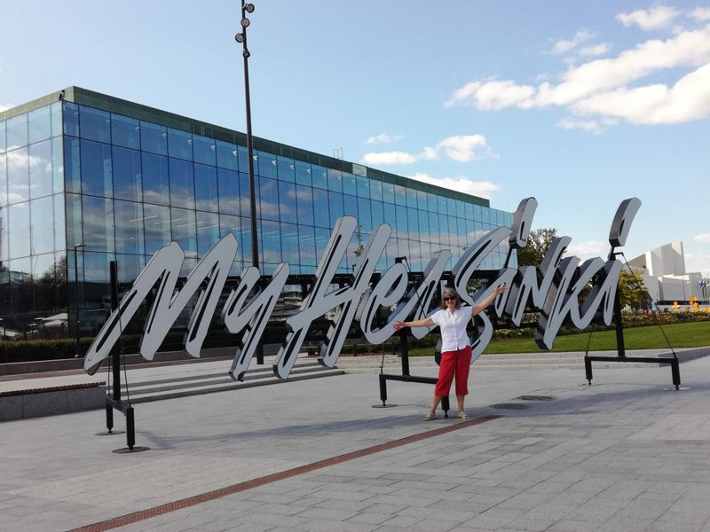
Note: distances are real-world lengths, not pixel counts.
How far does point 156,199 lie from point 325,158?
1496 centimetres

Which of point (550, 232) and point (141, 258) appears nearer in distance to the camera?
point (141, 258)

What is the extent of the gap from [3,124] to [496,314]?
35.1 metres

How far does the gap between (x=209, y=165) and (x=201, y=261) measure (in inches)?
1291

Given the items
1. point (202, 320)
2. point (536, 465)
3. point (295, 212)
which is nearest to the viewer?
point (536, 465)

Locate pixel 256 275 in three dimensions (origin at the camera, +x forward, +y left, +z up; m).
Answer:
(11.99, 1.73, -0.16)

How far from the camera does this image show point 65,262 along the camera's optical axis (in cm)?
3544

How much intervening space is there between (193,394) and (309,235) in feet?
99.9

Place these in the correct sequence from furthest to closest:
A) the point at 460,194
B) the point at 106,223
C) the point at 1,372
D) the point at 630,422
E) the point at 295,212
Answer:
the point at 460,194 > the point at 295,212 > the point at 106,223 > the point at 1,372 > the point at 630,422

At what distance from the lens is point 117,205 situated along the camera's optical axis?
124 ft

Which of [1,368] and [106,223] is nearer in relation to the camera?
[1,368]

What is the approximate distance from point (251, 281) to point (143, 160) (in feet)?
97.4

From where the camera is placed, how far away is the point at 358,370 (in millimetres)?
24469

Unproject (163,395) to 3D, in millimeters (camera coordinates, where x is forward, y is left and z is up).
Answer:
(18125, 5057, -3438)

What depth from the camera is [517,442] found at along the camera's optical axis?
8.41 metres

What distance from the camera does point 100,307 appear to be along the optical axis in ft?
119

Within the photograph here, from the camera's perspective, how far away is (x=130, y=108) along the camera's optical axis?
3912cm

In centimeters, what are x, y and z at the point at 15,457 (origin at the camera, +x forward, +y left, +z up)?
(977, 484, -273)

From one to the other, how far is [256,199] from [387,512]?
1588 inches

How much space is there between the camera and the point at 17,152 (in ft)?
124

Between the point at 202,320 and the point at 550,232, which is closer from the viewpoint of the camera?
the point at 202,320

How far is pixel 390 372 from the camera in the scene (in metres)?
22.6

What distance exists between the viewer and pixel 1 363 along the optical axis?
30172 millimetres
